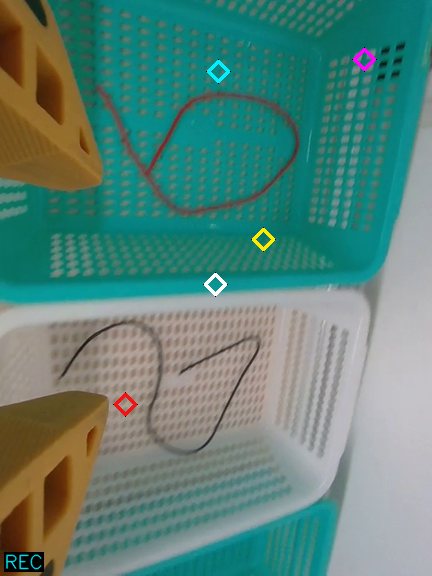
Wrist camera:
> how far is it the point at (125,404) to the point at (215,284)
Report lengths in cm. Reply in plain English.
They're about 19.8 cm apart.
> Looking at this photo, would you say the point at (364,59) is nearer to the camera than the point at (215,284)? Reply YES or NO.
NO
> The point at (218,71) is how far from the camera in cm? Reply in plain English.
Maybe 32.7 cm.
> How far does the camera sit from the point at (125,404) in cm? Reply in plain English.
About 38.5 cm from the camera.
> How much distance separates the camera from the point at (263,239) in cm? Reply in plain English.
I'd say 37.9 cm.
